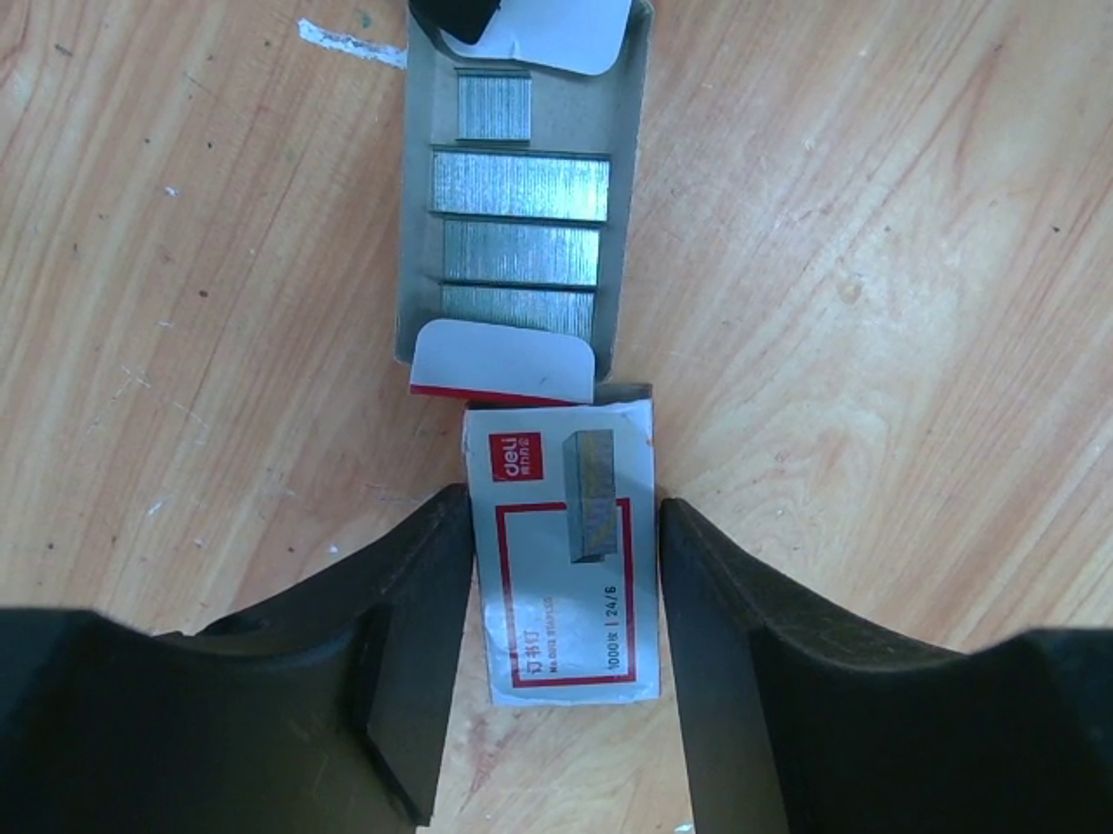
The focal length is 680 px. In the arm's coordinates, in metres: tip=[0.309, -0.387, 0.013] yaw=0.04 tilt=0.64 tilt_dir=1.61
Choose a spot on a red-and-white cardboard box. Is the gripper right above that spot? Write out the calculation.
Red-and-white cardboard box: pixel (559, 476)
Going straight down, the gripper lands at: (563, 507)
Offset right in the image ≈ -0.002 m
Offset up in the image ≈ 0.011 m
Image right, in the arm's axes = (cos(yaw), sin(yaw)) = (cos(0.04), sin(0.04)) = (0.999, 0.040)
Image up, in the arm's axes = (-sin(yaw), cos(yaw)) = (-0.040, 0.999)
Move = offset right · image right + offset up · image up = -0.002 · (0.999, 0.040) + 0.011 · (-0.040, 0.999) = (-0.002, 0.011) m
Goal = tip + move = (0.309, -0.387) + (-0.002, 0.011) = (0.307, -0.376) m
Distance to move = √((-0.002)² + 0.011²) = 0.011 m
Lined up (within 0.02 m)? 0.011 < 0.02, so yes
